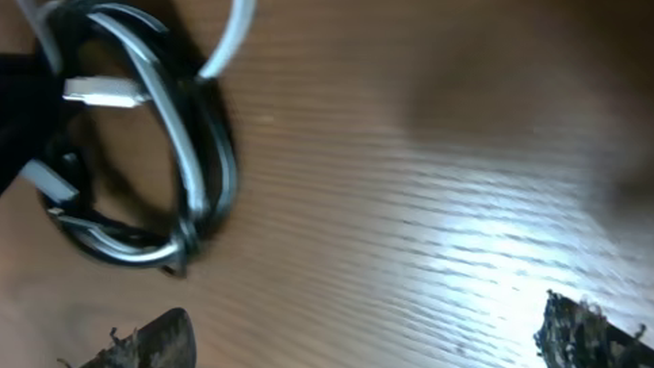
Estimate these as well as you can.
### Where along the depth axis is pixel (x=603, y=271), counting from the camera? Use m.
Looks like 0.110 m.

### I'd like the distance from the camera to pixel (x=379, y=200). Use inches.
The depth is 5.7 in.

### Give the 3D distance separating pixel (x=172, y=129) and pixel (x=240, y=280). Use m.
They're about 0.072 m apart.

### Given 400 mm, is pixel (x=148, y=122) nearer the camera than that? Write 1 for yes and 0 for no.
1

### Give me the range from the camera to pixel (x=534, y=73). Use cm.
Approximately 10.7 cm.

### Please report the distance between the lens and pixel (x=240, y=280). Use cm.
The camera is 19.8 cm from pixel (x=240, y=280).

